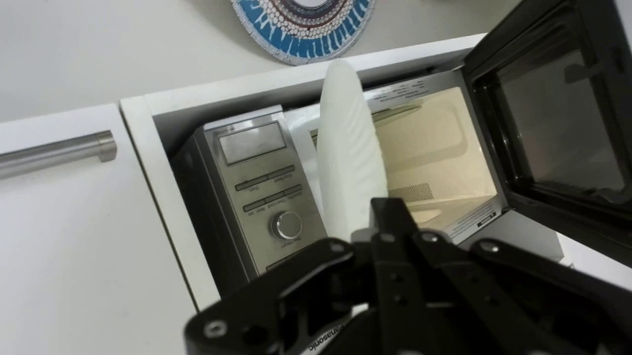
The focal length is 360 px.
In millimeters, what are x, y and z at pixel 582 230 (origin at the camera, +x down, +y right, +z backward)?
(54, 277, -380)

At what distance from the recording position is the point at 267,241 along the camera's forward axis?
34.8 centimetres

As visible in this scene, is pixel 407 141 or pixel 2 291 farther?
pixel 407 141

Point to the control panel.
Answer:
(264, 183)

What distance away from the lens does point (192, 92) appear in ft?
1.05

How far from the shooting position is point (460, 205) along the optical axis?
0.63 meters

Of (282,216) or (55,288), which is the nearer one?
(55,288)

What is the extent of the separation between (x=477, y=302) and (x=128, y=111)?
0.970ft

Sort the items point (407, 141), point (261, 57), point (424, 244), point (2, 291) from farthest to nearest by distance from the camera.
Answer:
point (261, 57)
point (407, 141)
point (2, 291)
point (424, 244)

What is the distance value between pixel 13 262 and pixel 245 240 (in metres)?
0.17

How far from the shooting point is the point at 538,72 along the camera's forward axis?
1.264 ft

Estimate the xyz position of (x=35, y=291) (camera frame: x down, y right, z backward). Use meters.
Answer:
(0.077, -0.193, -0.247)

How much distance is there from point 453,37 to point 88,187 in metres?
1.14

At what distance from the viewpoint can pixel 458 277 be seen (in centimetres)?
9.6

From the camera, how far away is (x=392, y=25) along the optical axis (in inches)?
39.46

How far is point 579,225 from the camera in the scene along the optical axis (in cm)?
38.4

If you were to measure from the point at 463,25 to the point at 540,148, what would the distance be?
0.86m

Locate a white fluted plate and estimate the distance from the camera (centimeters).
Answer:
[348, 148], 19.5 centimeters

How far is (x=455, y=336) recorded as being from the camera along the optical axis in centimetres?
8.4
